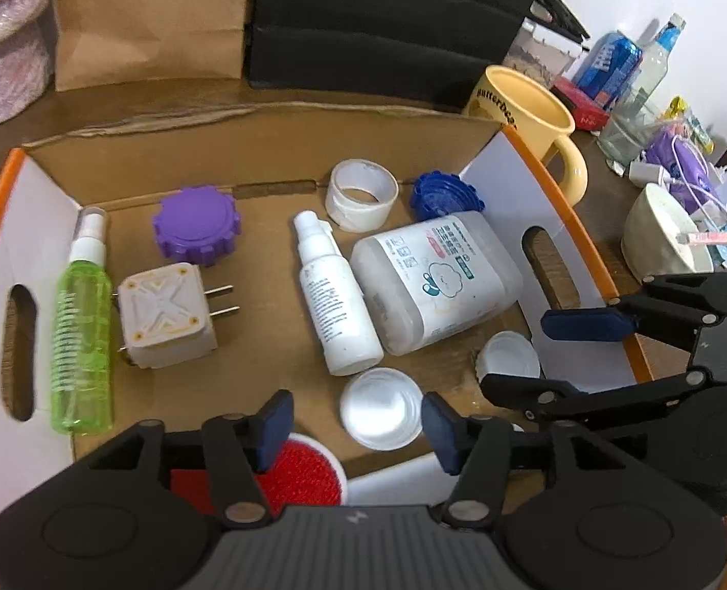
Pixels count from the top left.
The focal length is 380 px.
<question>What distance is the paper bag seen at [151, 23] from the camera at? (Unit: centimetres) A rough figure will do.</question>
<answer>Estimated at 24 centimetres.</answer>
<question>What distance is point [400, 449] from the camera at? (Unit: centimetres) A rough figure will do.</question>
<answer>Estimated at 19 centimetres.</answer>
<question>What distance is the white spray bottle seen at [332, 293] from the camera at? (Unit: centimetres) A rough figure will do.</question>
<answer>Estimated at 19 centimetres.</answer>
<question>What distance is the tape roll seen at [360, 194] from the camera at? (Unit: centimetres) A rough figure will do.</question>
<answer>Estimated at 25 centimetres.</answer>
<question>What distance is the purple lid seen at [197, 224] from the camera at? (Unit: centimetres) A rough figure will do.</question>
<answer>Estimated at 20 centimetres.</answer>
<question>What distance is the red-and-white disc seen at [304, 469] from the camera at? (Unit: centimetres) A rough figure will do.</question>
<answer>Estimated at 15 centimetres.</answer>
